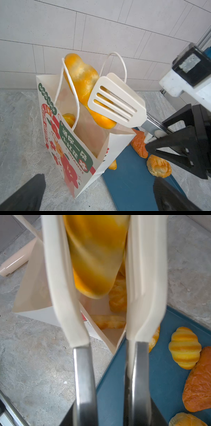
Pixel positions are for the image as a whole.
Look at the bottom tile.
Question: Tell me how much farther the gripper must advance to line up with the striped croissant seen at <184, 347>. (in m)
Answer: 0.178 meters

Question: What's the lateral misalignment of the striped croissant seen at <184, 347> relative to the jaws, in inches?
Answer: Right 6.7 inches

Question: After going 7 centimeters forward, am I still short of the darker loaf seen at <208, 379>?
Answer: Yes

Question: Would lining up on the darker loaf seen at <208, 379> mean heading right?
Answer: Yes

